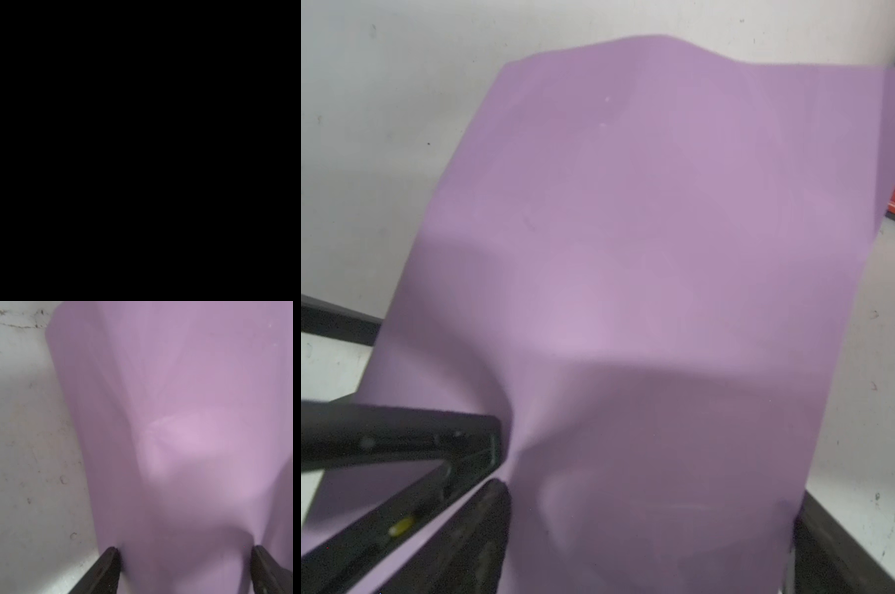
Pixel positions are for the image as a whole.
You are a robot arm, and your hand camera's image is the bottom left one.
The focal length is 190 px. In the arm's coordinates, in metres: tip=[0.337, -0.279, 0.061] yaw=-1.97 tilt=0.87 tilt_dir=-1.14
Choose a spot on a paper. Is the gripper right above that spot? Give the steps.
Paper: at (197, 389)
Spot straight below the gripper: (129, 527)
Offset right in the image ~ -0.017 m (measured parallel to the ground, though from here the point appears right of the landing spot)
Offset up in the image ~ 0.061 m
Image right, in the arm's axes = (cos(yaw), sin(yaw)) = (cos(-1.97), sin(-1.97)) = (-0.389, -0.921)
Image up, in the arm's axes = (-sin(yaw), cos(yaw)) = (0.921, -0.389)
Move = offset right * image right + offset up * image up = -0.017 * (-0.389, -0.921) + 0.061 * (0.921, -0.389) = (0.063, -0.008) m
Target = tip + move = (0.337, -0.279) + (0.063, -0.008) = (0.400, -0.287) m
Length of the move = sqrt(0.063**2 + (-0.008)**2) = 0.064 m
Lined up (within 0.02 m)? 0.064 >= 0.02, so no
